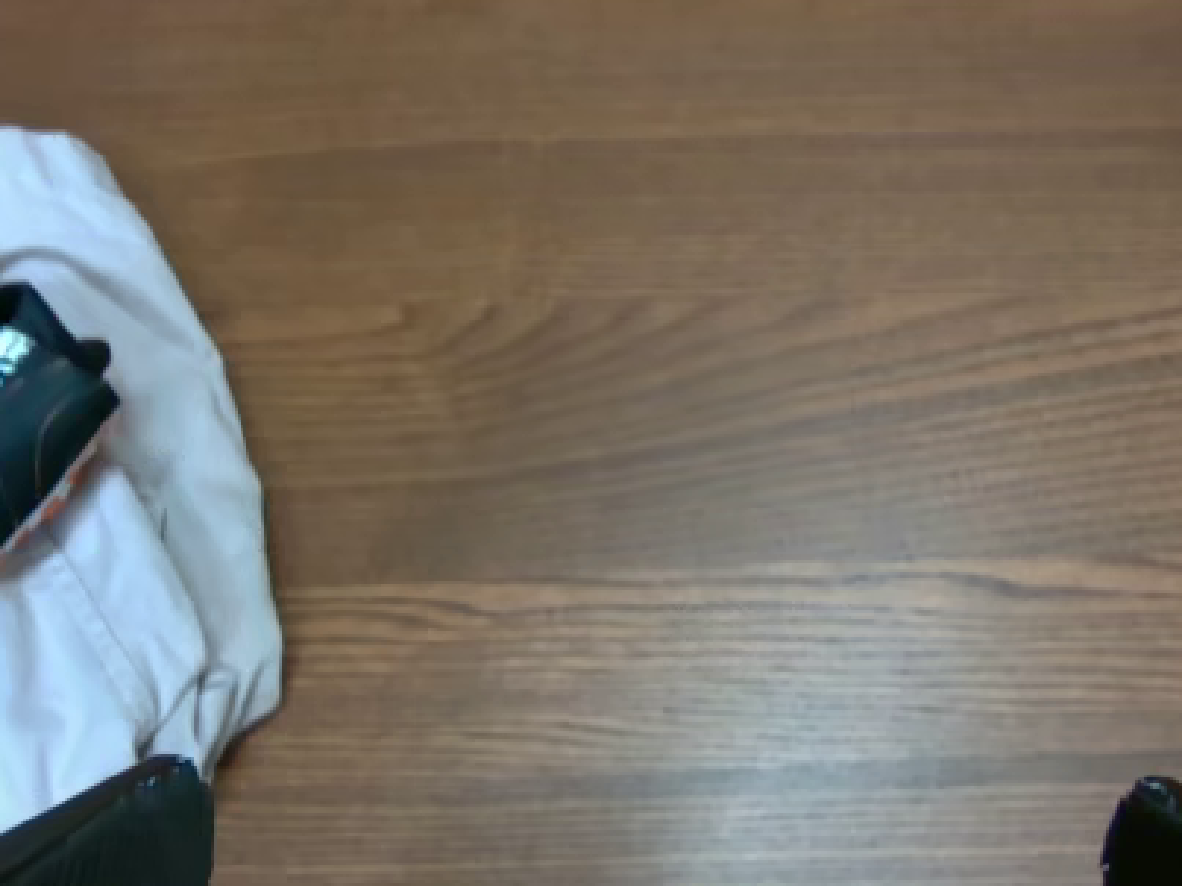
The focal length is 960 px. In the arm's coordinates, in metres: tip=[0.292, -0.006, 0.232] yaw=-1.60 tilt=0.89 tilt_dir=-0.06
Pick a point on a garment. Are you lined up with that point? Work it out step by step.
Garment: at (92, 664)
Going straight down, the gripper lands at: (637, 881)
Offset right in the image: about -0.162 m
Offset up in the image: about 0.055 m
Image right, in the arm's axes = (cos(yaw), sin(yaw)) = (cos(-1.60), sin(-1.60)) = (-0.029, -1.000)
Image up, in the arm's axes = (-sin(yaw), cos(yaw)) = (1.000, -0.029)
Move = offset right * image right + offset up * image up = -0.162 * (-0.029, -1.000) + 0.055 * (1.000, -0.029) = (0.060, 0.160) m
New position = tip + move = (0.292, -0.006) + (0.060, 0.160) = (0.352, 0.154) m
Distance to move = sqrt(0.060^2 + 0.160^2) = 0.171 m
Lined up (within 0.02 m)? 0.171 >= 0.02, so no
